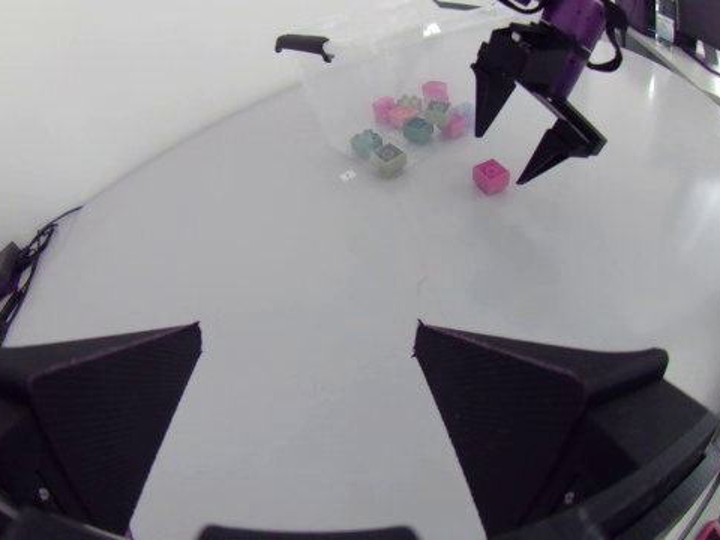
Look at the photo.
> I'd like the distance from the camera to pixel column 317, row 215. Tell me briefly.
Approximately 40.4 cm.
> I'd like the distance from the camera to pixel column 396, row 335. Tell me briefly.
Approximately 30.3 cm.
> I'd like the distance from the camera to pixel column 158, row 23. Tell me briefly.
Approximately 42.3 cm.
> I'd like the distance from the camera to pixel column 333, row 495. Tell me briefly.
Approximately 22.9 cm.
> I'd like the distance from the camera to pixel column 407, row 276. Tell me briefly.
Approximately 33.5 cm.
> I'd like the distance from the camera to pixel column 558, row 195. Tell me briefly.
Approximately 35.1 cm.
